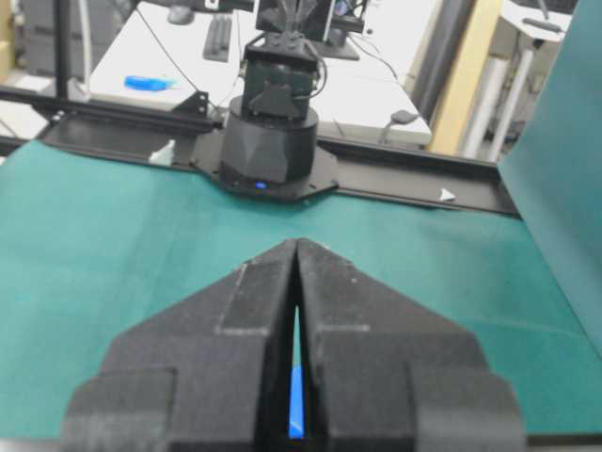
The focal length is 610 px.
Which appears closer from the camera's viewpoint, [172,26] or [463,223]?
[463,223]

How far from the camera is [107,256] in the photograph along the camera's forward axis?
628 mm

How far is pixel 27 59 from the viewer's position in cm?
276.0

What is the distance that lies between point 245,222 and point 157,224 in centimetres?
10.2

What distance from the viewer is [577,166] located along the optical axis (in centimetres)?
68.2

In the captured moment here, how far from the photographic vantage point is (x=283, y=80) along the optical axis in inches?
26.90

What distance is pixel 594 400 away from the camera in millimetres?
548

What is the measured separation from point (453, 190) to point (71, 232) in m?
0.55

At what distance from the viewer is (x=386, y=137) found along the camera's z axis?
1.15m

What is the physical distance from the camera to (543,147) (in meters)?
0.77

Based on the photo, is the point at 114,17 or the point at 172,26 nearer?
the point at 172,26

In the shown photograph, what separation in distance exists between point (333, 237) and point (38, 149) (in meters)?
0.41

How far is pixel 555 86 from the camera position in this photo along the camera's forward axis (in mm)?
736

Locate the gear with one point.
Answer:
(296, 400)

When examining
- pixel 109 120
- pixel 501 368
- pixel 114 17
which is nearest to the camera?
pixel 501 368

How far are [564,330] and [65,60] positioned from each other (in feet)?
2.58

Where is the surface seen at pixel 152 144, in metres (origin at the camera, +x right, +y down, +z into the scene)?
(-0.210, -0.132, 0.891)

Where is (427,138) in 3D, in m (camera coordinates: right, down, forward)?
(0.246, -0.181, 1.155)
